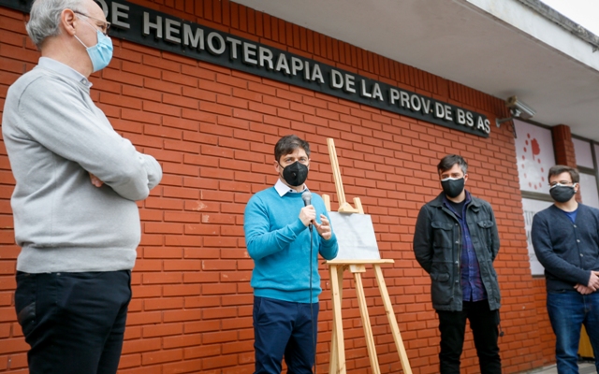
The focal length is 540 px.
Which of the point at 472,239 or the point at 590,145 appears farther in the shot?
the point at 590,145

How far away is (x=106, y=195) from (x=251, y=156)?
2.45 metres

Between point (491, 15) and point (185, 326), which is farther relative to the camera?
point (491, 15)

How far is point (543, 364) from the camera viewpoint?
641 cm

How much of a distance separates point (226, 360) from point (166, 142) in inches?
60.1

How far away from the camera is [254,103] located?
418 cm

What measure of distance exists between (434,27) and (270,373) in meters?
3.46

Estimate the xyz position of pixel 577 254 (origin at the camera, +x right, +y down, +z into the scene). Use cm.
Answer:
(204, 50, 396)

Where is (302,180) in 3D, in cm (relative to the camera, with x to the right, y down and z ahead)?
(2, -3, 298)

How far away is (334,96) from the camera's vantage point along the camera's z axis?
4820 mm

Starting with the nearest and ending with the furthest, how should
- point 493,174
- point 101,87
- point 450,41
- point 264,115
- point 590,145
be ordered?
point 101,87 → point 264,115 → point 450,41 → point 493,174 → point 590,145

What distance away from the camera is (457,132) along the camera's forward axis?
6059mm

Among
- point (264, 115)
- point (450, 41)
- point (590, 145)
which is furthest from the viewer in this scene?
point (590, 145)

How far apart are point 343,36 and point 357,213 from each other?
1.99 meters

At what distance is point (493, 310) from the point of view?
3711mm

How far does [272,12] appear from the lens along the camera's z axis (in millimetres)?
4395

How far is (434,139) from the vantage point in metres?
5.77

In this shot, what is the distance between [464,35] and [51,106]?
4291mm

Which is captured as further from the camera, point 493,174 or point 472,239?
point 493,174

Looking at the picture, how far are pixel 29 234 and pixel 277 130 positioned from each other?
289 cm

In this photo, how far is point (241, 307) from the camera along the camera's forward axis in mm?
3828

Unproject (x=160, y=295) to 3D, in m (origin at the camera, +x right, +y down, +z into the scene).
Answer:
(-0.88, 0.69, 3.42)

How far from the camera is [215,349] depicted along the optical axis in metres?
3.62
